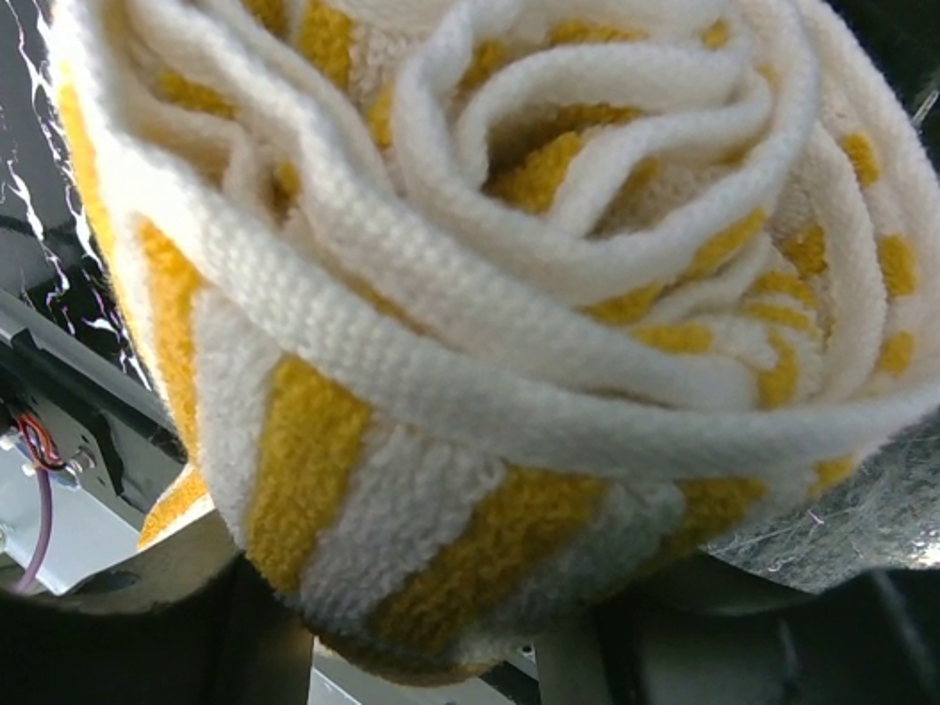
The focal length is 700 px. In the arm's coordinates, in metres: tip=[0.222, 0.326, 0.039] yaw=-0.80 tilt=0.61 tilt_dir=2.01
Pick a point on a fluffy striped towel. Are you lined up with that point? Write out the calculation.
Fluffy striped towel: pixel (528, 243)
Spot straight below the gripper: (498, 365)
Offset right in the image ≈ 0.036 m
Offset up in the image ≈ 0.078 m
Image right, in the arm's axes = (cos(yaw), sin(yaw)) = (cos(-0.80), sin(-0.80)) = (0.697, -0.717)
Image up, in the arm's axes = (-sin(yaw), cos(yaw)) = (0.717, 0.697)
Move = offset right × image right + offset up × image up = 0.036 × (0.697, -0.717) + 0.078 × (0.717, 0.697) = (0.081, 0.029) m
Goal = tip + move = (0.222, 0.326) + (0.081, 0.029) = (0.303, 0.355) m
Length of the move = √(0.081² + 0.029²) = 0.086 m
Lined up (within 0.02 m)? 0.086 ≥ 0.02, so no
